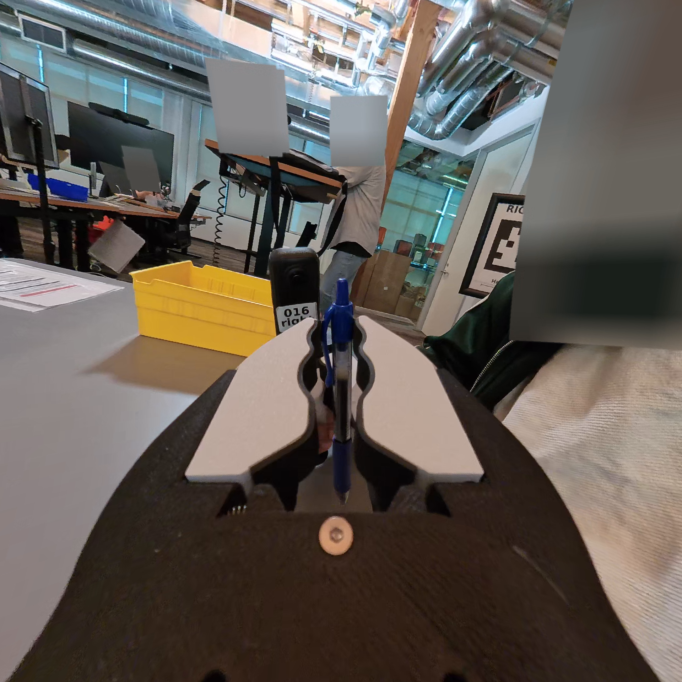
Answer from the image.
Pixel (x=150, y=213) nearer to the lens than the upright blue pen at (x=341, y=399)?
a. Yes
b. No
b. No

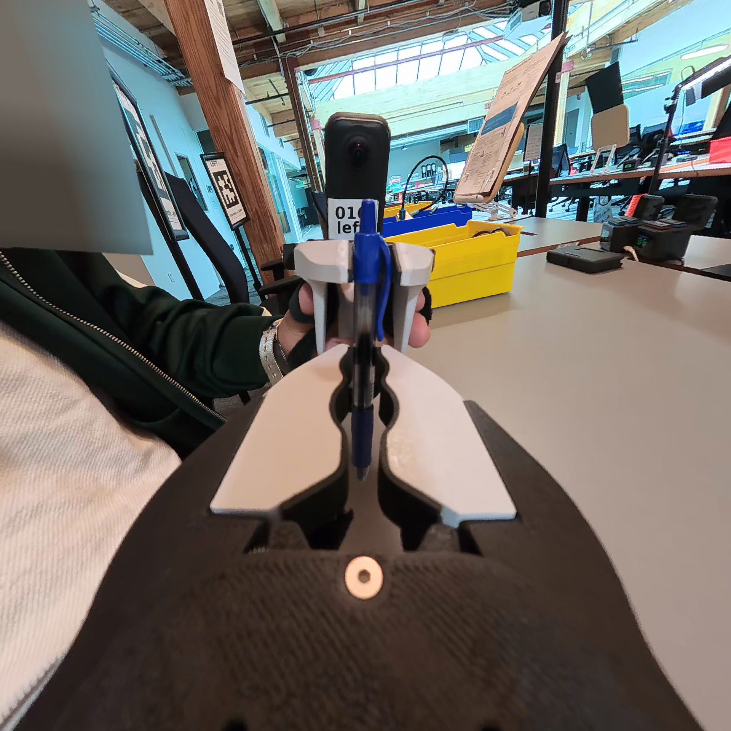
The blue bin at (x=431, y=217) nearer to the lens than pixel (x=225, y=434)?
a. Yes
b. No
b. No

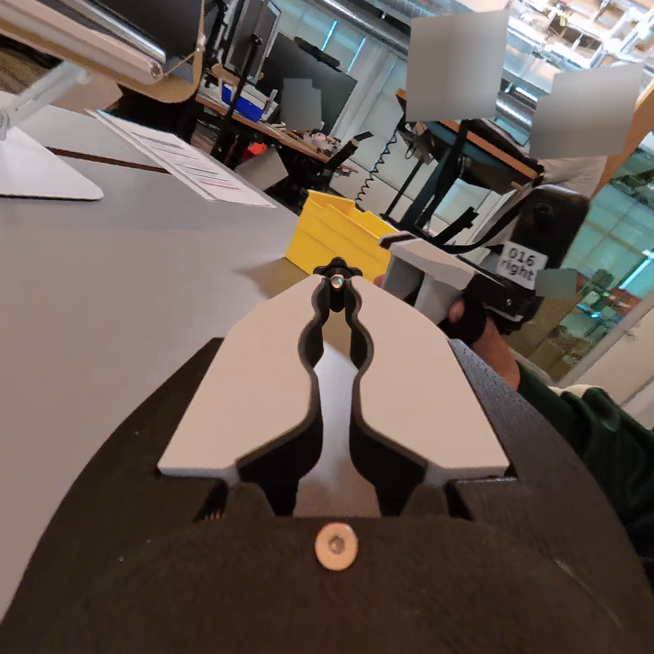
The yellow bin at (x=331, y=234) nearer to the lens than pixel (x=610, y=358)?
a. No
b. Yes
b. Yes

